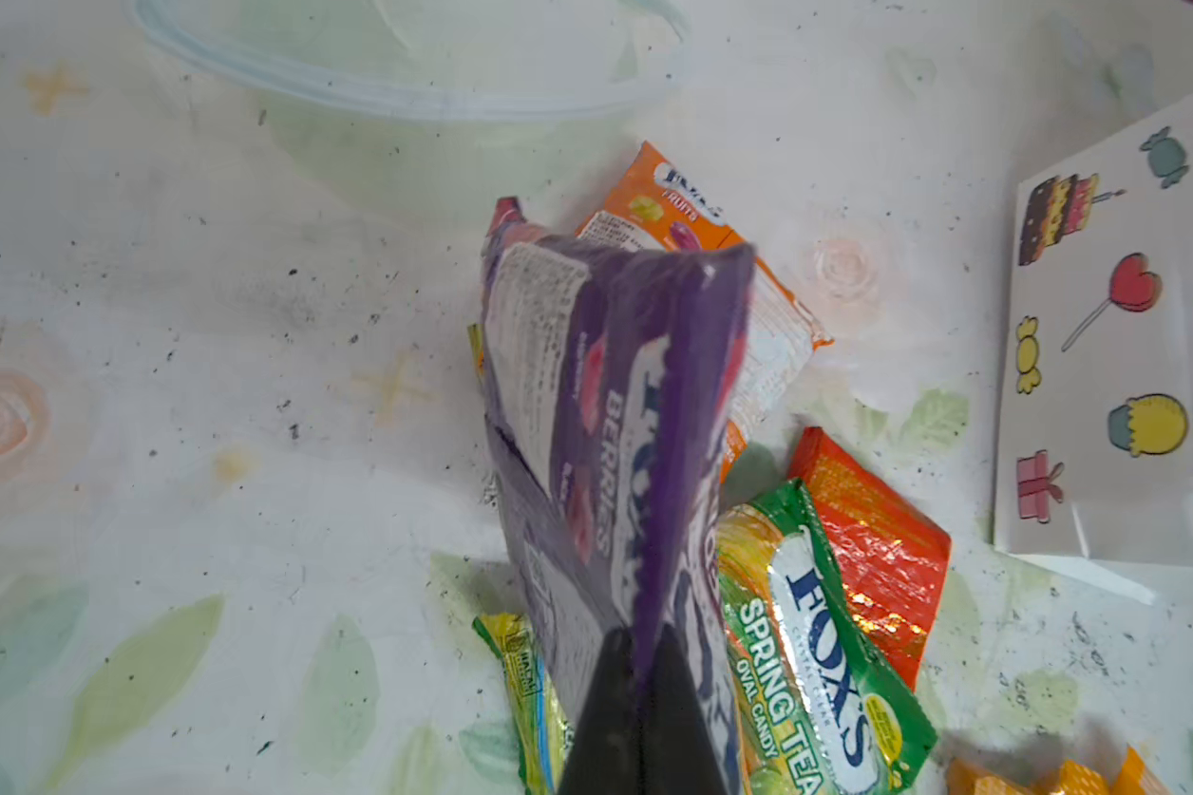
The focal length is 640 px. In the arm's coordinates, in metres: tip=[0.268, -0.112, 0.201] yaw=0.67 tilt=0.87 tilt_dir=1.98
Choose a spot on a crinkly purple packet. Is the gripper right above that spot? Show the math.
Crinkly purple packet: pixel (621, 425)
Spot straight below the gripper: (504, 605)
Error right in the picture ≈ -0.006 m (measured parallel to the ground, though from here the point appears right of the landing spot)
Error up in the picture ≈ 0.033 m
Picture right, in the arm's axes = (cos(yaw), sin(yaw)) = (cos(0.67), sin(0.67)) = (0.784, 0.621)
Picture up, in the arm's axes = (-sin(yaw), cos(yaw)) = (-0.621, 0.784)
Move = error right × picture right + error up × picture up = -0.006 × (0.784, 0.621) + 0.033 × (-0.621, 0.784) = (-0.025, 0.022) m
Target = tip + move = (0.268, -0.112) + (-0.025, 0.022) = (0.243, -0.090) m
Length of the move = √((-0.025)² + 0.022²) = 0.033 m
Lined up (within 0.02 m)? 0.033 ≥ 0.02, so no
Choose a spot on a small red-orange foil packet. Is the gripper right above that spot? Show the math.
Small red-orange foil packet: pixel (878, 543)
Spot straight below the gripper: (504, 605)
Error right in the picture ≈ 0.165 m
Error up in the picture ≈ 0.021 m
Picture right, in the arm's axes = (cos(yaw), sin(yaw)) = (cos(0.67), sin(0.67)) = (0.784, 0.621)
Picture up, in the arm's axes = (-sin(yaw), cos(yaw)) = (-0.621, 0.784)
Move = error right × picture right + error up × picture up = 0.165 × (0.784, 0.621) + 0.021 × (-0.621, 0.784) = (0.116, 0.119) m
Target = tip + move = (0.268, -0.112) + (0.116, 0.119) = (0.384, 0.007) m
Length of the move = √(0.116² + 0.119²) = 0.166 m
Lined up (within 0.02 m)? 0.166 ≥ 0.02, so no
